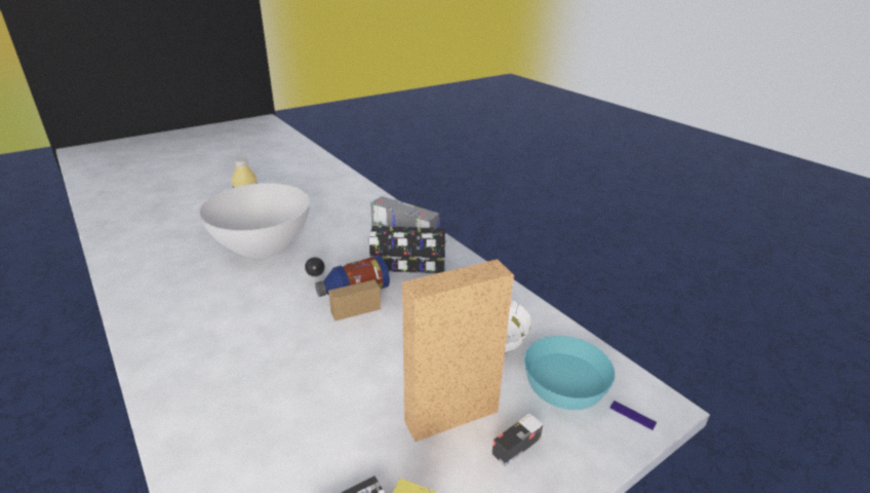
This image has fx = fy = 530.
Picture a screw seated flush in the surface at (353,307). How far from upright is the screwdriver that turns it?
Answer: 90 degrees
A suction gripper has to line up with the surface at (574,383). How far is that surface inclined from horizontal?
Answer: 0 degrees
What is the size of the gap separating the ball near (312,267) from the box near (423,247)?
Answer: 10 cm
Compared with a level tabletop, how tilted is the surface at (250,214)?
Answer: 55 degrees
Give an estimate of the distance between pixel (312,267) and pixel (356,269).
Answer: 12 cm
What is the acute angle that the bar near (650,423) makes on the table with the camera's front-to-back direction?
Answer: 52 degrees
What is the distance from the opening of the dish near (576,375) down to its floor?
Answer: 3 cm
